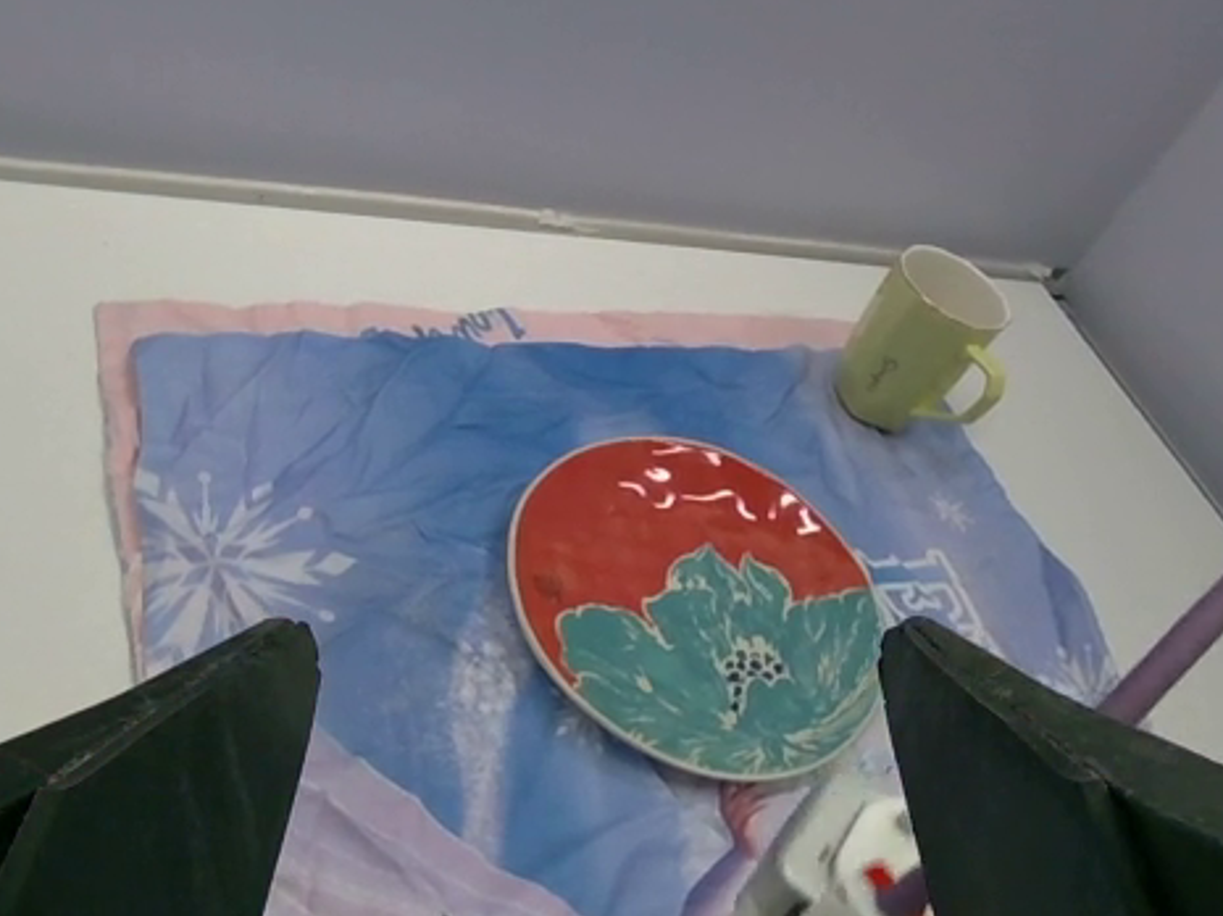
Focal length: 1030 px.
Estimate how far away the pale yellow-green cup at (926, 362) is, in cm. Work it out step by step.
True span ≈ 12.3 cm
Opposite edges: (893, 431), (975, 266)
Span in the image = sqrt((975 - 893)^2 + (431 - 266)^2) = 184 px
Distance from the camera = focal length * true span / span in the image = 1030 * 12.3 / 184 = 68.9 cm
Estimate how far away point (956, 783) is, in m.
0.118
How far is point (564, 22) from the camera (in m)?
0.654
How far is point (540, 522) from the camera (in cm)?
54.2
